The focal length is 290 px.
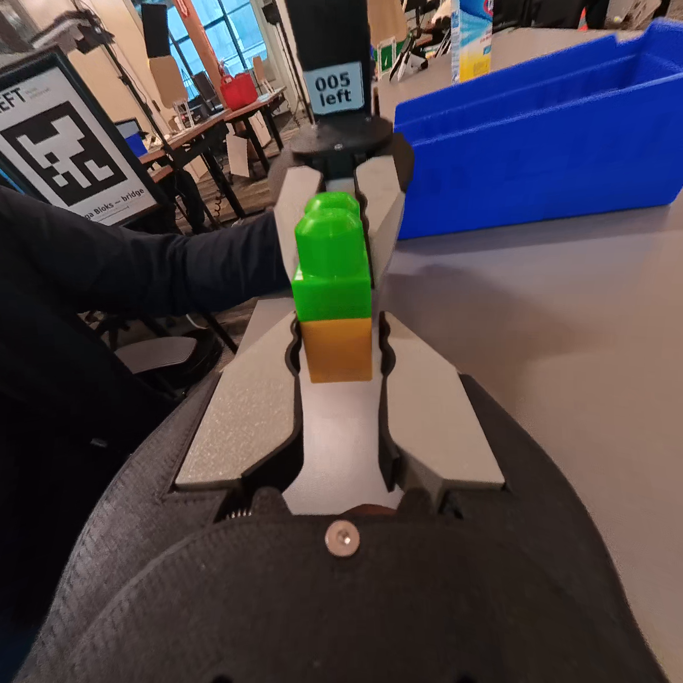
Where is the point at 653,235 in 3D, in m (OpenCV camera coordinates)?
(0.267, -0.091, 0.245)

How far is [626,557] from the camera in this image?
0.418 ft

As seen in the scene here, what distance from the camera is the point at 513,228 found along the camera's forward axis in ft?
1.01

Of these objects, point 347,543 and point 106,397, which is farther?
point 106,397

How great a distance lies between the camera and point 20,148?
59.2 centimetres

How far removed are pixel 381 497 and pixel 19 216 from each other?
1.524 feet

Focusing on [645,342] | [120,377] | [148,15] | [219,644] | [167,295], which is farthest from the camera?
[148,15]

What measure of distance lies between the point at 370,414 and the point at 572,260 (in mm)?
226

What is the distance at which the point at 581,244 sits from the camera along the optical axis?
0.26 metres

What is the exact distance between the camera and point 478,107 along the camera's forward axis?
389 millimetres

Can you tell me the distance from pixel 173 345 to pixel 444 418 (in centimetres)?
61.7

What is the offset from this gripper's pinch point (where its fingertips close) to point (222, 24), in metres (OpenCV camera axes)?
(-1.913, -5.085, 4.455)

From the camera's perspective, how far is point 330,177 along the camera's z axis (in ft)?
0.68

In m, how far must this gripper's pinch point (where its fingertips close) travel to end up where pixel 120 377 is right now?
0.38

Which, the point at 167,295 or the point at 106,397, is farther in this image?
the point at 167,295

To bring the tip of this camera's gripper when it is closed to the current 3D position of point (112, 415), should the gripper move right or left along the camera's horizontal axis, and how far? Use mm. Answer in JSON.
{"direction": "left", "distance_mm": 279}

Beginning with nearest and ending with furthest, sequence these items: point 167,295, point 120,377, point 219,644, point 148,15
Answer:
point 219,644
point 120,377
point 167,295
point 148,15

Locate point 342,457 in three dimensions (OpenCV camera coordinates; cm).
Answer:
(0.1, 8.0, 19.8)

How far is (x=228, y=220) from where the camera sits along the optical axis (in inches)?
122.45

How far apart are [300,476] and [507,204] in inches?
12.67

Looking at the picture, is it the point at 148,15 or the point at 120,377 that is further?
the point at 148,15

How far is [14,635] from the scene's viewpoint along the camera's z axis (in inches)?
10.09

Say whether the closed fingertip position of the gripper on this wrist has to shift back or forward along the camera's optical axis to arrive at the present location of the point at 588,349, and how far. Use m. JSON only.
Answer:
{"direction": "forward", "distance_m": 0.043}

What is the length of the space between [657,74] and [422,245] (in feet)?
0.92

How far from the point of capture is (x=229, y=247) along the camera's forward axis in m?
0.35

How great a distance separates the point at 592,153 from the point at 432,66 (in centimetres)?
139.5

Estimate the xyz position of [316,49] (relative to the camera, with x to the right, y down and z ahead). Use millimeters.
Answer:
(-16, -182, 178)
